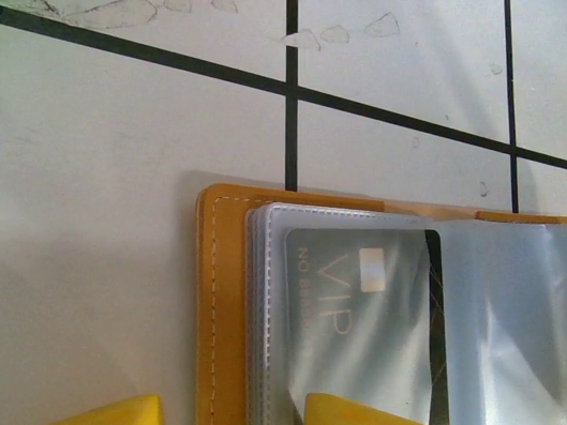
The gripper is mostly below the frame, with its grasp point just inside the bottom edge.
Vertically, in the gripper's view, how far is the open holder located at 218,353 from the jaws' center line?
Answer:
up 0.010 metres
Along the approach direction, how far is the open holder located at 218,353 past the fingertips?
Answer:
0.009 metres
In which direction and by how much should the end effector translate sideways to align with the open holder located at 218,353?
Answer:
left 0.003 metres
